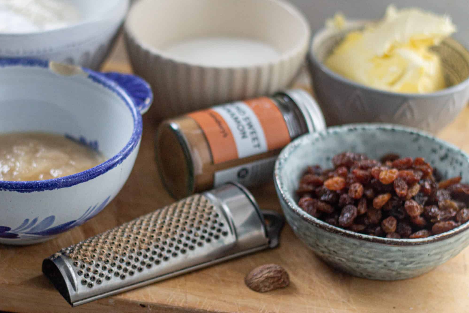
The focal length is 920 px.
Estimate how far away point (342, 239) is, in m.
0.480
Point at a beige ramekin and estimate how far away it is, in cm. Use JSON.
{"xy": [213, 20], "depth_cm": 68.5}
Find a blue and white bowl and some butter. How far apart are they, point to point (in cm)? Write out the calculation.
Blue and white bowl: pixel (15, 112), depth ≈ 56.5 cm
Butter: pixel (393, 51), depth ≈ 59.7 cm
Difference in the image plane ≈ 24.4 cm
Depth difference = 59.7 − 56.5 = 3.2 cm
Straight-line distance = √(difference in the image plane² + depth difference²) = √(24.4² + 3.2²) = 24.6 cm
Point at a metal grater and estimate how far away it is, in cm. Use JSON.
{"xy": [164, 244], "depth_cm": 50.4}
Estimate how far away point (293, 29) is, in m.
0.637
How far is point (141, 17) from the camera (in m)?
0.646
